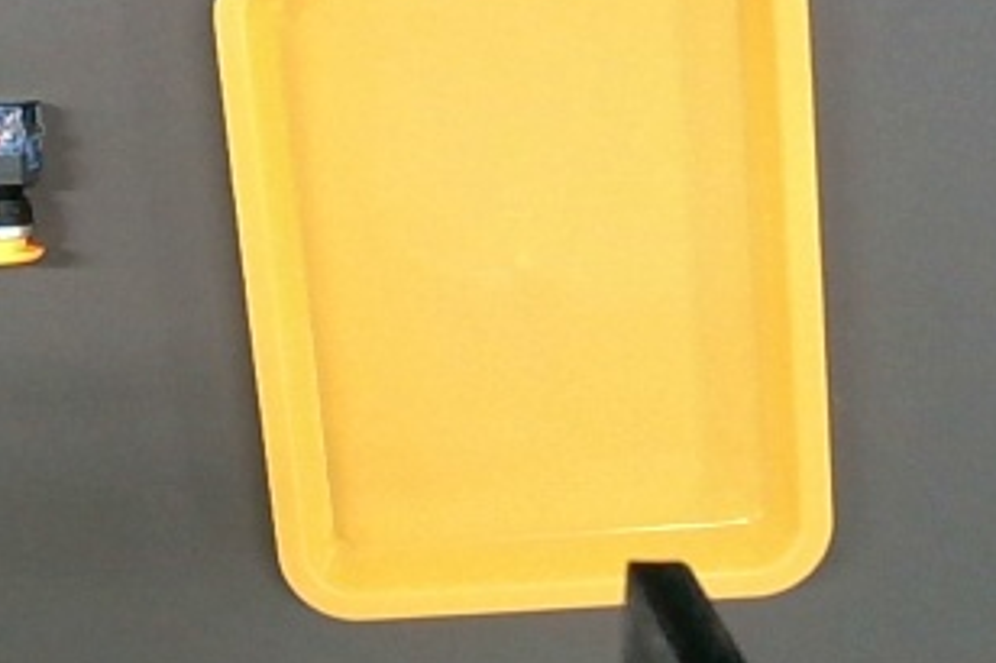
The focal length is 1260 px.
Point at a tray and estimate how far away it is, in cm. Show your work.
Position in the image: (525, 160)
Opposite edges: (247, 283), (817, 235)
Apparent span = √((817 − 247)² + (283 − 235)²) = 572 px
True span ≈ 26.4 cm
Depth = focal length × true span ÷ apparent span = 1260 × 26.4 ÷ 572 = 58.2 cm
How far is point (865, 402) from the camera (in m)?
0.604
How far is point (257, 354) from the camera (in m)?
0.600
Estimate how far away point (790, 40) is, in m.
0.556
